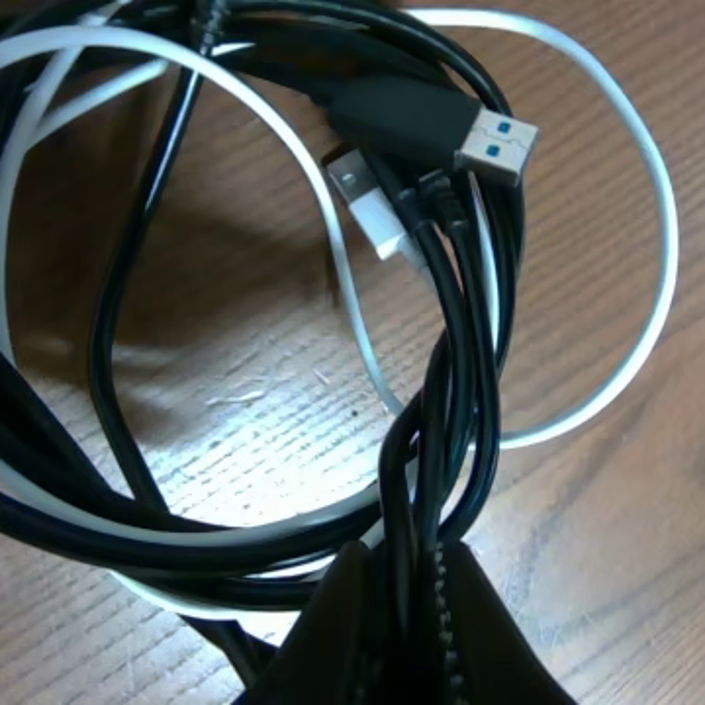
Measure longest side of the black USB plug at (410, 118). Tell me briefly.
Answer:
close to 4.0 centimeters
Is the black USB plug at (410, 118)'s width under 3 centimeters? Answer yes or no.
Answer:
Yes
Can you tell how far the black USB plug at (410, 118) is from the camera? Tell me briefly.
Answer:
The camera is 11.9 centimeters from the black USB plug at (410, 118).
